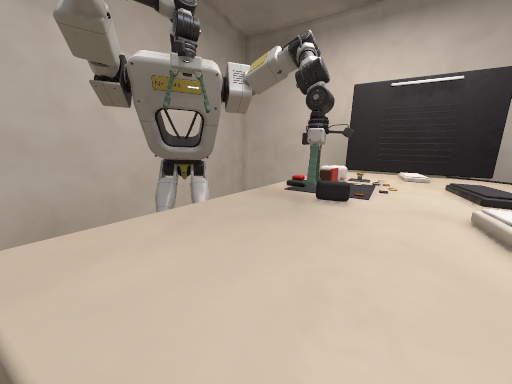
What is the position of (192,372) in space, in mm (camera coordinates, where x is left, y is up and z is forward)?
(42, -118, 137)

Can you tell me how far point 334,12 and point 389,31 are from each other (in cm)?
83.8

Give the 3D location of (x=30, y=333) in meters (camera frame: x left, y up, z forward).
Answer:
(0.173, -0.109, 0.161)

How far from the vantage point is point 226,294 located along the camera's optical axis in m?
0.214

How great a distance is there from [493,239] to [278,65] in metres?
0.866

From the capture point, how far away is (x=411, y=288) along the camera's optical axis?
23.5 centimetres

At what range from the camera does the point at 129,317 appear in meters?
0.180

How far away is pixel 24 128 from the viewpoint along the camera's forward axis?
158.2 centimetres

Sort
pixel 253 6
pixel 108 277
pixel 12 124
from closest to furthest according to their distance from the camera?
1. pixel 108 277
2. pixel 12 124
3. pixel 253 6

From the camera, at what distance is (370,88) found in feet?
7.408

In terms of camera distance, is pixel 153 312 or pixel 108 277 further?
pixel 108 277

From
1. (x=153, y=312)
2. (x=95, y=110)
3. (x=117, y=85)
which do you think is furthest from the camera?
(x=95, y=110)

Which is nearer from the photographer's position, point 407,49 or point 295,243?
point 295,243

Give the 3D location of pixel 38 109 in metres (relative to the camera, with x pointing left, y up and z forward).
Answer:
(1.698, 0.644, 1.635)

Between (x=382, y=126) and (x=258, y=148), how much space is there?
7.190 feet

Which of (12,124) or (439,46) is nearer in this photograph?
(12,124)

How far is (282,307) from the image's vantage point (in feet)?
0.651

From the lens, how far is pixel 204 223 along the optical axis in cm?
42.5

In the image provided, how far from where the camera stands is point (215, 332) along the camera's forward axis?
6.62 inches

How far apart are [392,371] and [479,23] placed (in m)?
3.905

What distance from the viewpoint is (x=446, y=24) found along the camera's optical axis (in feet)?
8.267

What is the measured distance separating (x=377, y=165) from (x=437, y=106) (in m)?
0.729

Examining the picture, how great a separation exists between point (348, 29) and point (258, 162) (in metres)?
2.417
